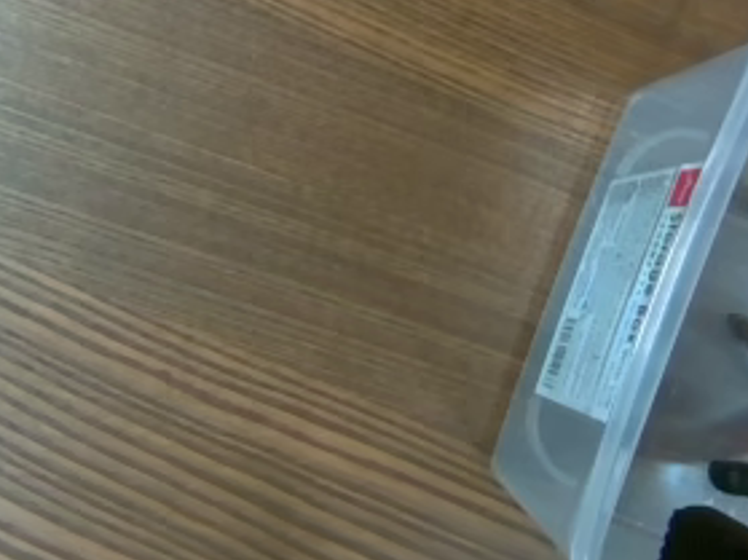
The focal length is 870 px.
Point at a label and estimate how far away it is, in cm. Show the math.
Pixel: (631, 247)
Edges: (571, 406), (657, 172)
Span in the image = √((657 - 571)² + (406 - 172)²) = 249 px
True span ≈ 7.8 cm
Depth = focal length × true span / span in the image = 870 × 7.8 / 249 = 27.3 cm
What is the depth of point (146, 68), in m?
0.31
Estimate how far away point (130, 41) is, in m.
0.31
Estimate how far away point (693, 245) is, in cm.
22.7
